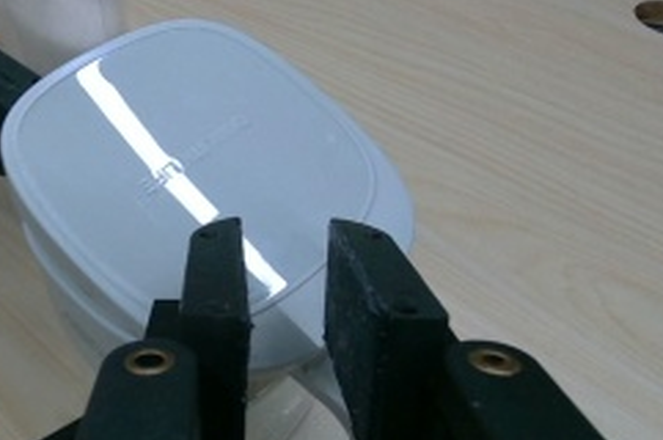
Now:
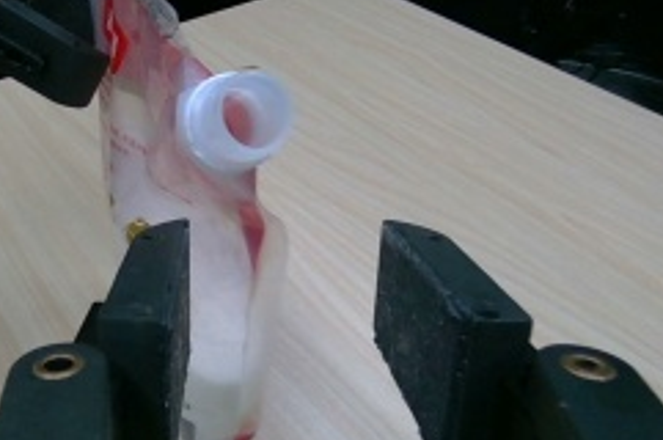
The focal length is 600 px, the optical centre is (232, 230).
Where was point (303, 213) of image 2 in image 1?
[164, 6]
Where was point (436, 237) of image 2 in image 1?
on the gripper
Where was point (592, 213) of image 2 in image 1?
out of view
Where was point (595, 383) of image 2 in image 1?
on the gripper
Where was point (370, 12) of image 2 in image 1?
out of view
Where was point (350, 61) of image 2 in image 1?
out of view
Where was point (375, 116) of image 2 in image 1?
out of view
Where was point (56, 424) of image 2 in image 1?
on the gripper
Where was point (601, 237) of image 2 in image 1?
out of view
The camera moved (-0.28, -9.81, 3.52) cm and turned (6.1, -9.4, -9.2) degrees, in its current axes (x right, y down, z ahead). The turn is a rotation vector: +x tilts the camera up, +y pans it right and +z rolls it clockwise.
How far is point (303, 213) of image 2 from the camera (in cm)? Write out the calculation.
Same point in image 1: (164, 6)
Lens distortion: small
With the camera's turn undone = (164, 6) rotated by (-6.1, 9.4, 9.2) degrees = (293, 76)
Disparity in y = 76 - 213 = -137 px
Pixels from centre = 76 - 230 = -154 px
Depth = (focal length * move down - pixels from centre * move ahead) / disparity = (600 * (-9.81) - (-154) * 3.52) / (-137) = (-5886 - (-542.08)) / (-137) = -5343.92 / (-137) = 39.0 cm
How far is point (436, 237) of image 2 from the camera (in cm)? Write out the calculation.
Same point in image 1: it moves with the camera, so can't triangulate
Depth: about 9.4 cm
